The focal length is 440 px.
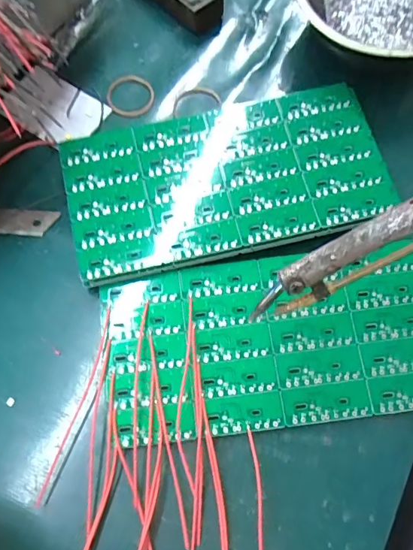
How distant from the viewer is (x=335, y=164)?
283mm

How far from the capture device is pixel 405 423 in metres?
0.23

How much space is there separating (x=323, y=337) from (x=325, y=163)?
111 mm

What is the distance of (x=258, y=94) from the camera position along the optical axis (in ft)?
1.10

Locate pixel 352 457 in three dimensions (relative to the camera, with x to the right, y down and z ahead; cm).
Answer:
(7.9, 9.9, 22.3)

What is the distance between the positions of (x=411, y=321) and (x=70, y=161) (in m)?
0.23

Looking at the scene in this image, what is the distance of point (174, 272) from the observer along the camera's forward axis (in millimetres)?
267

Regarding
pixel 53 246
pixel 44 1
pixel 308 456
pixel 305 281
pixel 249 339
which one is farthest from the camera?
pixel 44 1

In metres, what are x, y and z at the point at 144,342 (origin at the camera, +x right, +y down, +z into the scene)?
(-0.035, 0.040, 0.249)

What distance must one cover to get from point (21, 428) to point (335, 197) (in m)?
0.23

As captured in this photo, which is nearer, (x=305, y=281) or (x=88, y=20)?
(x=305, y=281)

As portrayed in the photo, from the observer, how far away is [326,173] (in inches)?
11.07

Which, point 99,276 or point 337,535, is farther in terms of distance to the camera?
point 99,276

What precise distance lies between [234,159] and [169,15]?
0.489 ft

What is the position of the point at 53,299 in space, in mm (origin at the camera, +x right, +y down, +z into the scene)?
(-92, 16, 267)

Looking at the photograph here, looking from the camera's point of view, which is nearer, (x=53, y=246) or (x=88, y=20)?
(x=53, y=246)

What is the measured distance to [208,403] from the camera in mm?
232

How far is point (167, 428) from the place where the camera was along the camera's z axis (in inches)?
8.95

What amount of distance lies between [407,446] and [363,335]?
0.07 metres

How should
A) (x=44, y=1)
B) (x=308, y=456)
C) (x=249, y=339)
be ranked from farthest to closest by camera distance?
(x=44, y=1)
(x=249, y=339)
(x=308, y=456)

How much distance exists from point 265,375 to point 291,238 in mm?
84

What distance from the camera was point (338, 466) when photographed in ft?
0.72

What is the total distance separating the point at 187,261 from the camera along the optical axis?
0.863 ft
